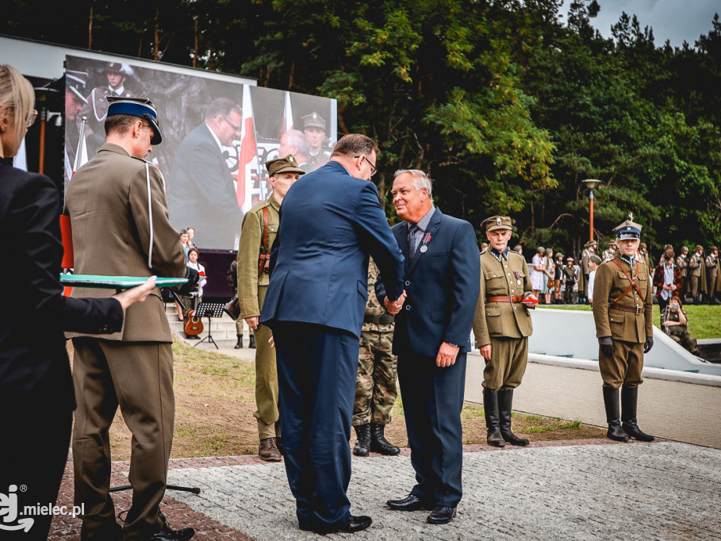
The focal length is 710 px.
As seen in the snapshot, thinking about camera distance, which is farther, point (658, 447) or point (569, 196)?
point (569, 196)

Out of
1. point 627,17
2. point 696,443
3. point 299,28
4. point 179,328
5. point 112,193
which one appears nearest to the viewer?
point 112,193

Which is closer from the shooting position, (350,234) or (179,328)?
(350,234)

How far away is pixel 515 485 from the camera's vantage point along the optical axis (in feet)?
16.6

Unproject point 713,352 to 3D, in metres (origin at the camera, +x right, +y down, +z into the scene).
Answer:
(8.01, 1.86, 16.20)

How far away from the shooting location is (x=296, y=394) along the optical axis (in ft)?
13.0

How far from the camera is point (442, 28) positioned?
2524 centimetres

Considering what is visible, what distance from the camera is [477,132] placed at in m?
25.6

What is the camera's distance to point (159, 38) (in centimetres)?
2804

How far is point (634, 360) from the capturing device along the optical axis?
294 inches

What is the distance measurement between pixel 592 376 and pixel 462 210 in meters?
19.9

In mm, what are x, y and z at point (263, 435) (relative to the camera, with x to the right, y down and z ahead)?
(-771, 1317, 5655)

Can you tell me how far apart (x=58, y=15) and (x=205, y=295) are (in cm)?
1589

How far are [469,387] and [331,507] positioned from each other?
7230mm

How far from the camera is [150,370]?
136 inches

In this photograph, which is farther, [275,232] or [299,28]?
[299,28]

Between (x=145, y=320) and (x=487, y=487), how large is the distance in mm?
2792

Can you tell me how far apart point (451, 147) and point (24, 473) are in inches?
1035

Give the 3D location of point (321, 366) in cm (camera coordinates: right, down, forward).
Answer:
(-21, 52, 388)

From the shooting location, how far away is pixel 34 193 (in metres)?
2.05

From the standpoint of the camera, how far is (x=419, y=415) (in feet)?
15.1

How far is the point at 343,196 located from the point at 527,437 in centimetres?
453

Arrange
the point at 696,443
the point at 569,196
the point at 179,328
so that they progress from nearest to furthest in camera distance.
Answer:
the point at 696,443, the point at 179,328, the point at 569,196
